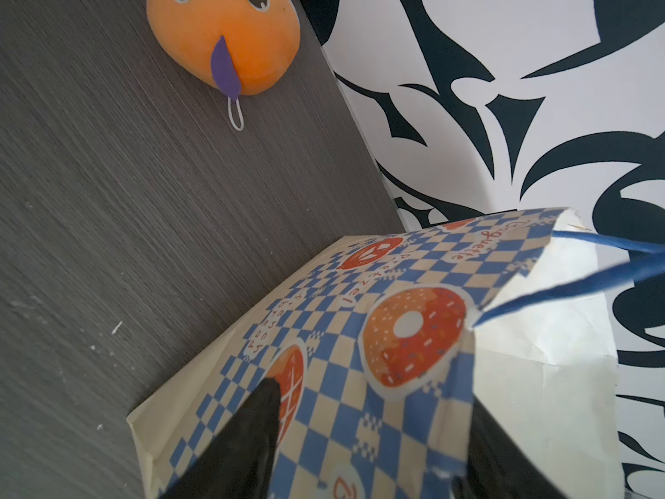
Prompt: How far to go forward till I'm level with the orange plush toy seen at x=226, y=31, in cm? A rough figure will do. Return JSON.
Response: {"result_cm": 21}

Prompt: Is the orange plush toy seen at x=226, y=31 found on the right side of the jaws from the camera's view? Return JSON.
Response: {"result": false}

